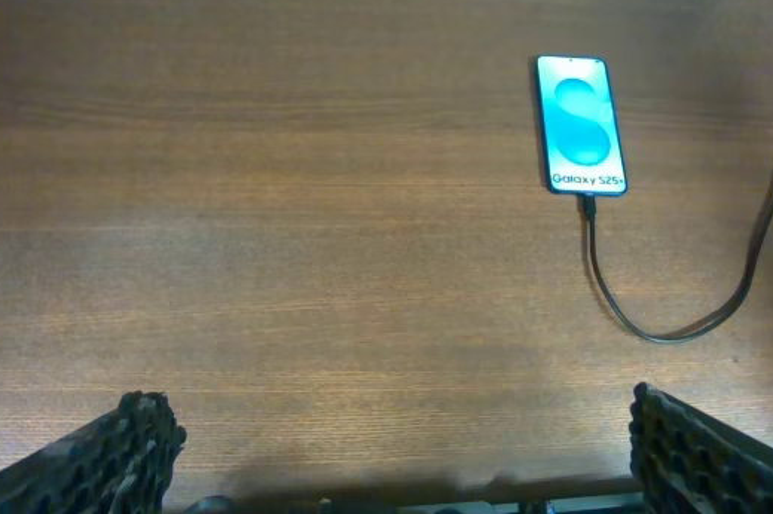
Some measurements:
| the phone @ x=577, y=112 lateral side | Right. |
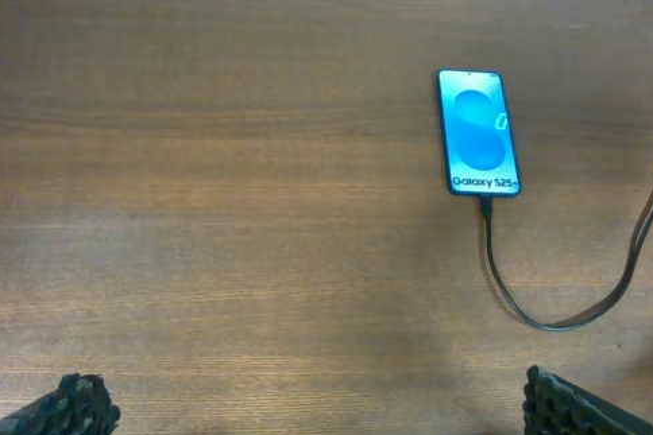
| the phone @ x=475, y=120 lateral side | Right. |
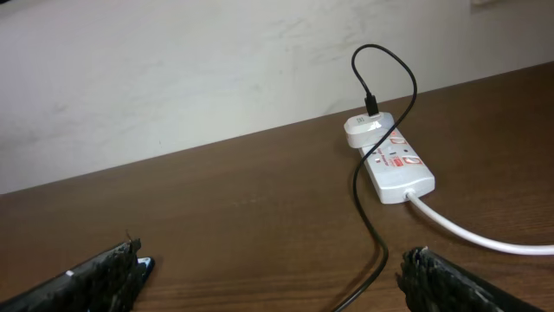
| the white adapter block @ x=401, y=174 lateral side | Right. |
